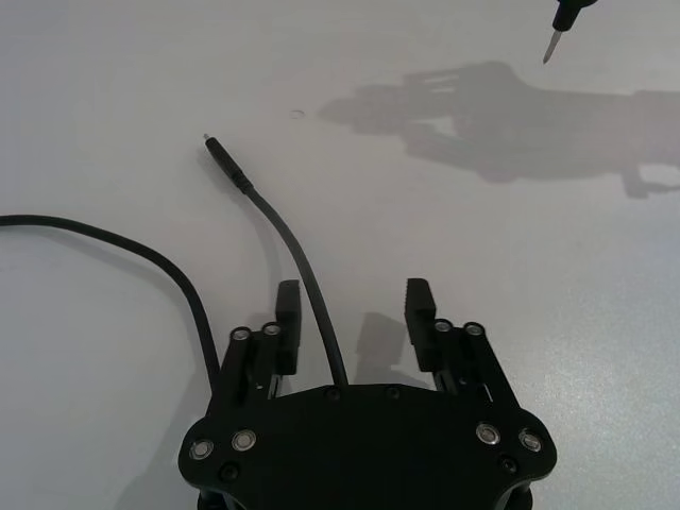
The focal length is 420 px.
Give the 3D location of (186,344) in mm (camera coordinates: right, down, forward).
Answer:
(-65, 38, 179)

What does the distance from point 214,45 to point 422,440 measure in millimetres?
279

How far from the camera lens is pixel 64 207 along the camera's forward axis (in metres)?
0.204

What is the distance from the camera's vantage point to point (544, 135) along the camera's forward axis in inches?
9.70

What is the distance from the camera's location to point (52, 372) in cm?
16.2

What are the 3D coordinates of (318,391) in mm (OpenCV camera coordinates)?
(-6, 36, 111)

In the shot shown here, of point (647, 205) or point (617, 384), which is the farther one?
point (647, 205)

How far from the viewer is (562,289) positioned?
0.194 metres

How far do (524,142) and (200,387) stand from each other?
21.6 cm

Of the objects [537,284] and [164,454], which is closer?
[164,454]

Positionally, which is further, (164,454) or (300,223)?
(300,223)

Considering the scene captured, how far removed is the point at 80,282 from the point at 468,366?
16.7cm

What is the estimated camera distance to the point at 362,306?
18.8 centimetres

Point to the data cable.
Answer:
[278, 225]

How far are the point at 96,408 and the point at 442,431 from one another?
0.435 feet

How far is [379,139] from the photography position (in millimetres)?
241

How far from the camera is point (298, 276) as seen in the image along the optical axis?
194 millimetres

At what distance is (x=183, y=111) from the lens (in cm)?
24.6
